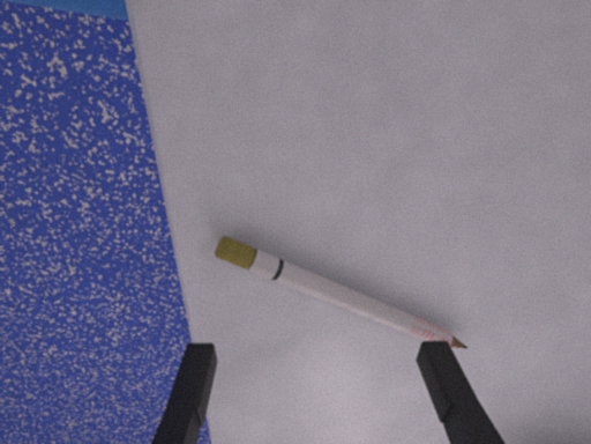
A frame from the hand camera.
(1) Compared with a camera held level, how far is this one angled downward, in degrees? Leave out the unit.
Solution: 59
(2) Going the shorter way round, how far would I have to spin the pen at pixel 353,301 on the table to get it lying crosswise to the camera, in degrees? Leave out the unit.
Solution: 31
